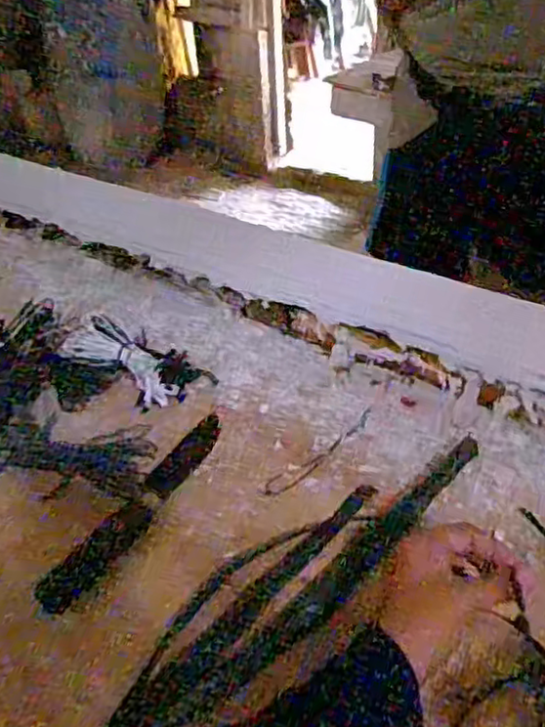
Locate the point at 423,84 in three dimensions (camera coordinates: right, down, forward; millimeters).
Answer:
(266, -491, 1078)

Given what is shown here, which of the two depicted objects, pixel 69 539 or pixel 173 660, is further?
pixel 69 539

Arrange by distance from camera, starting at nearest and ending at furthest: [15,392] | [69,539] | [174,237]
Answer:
[69,539] → [15,392] → [174,237]

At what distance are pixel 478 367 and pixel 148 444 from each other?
1.036ft

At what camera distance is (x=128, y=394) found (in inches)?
26.15

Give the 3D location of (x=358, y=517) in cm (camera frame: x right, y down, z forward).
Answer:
(7.3, 12.4, 55.8)

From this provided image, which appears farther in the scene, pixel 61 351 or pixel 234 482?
pixel 61 351

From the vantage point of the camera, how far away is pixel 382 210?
122.2cm

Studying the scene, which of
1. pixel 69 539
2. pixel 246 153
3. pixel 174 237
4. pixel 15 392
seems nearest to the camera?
pixel 69 539

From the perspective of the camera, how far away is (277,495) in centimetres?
58.1

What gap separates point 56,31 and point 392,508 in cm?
255.0

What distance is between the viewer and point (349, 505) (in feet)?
1.868

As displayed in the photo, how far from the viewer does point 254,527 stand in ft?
1.832

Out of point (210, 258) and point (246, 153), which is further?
point (246, 153)

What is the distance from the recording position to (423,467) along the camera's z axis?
590mm

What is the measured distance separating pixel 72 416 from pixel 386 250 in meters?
0.765

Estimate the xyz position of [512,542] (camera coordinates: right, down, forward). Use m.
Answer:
(0.190, 0.140, 0.528)

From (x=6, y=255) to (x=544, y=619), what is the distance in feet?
2.595

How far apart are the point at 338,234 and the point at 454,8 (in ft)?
4.856

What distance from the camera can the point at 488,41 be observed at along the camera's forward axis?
3.237 feet

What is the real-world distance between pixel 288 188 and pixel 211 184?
34.4 cm

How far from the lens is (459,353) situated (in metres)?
0.637

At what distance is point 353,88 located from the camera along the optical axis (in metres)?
1.437
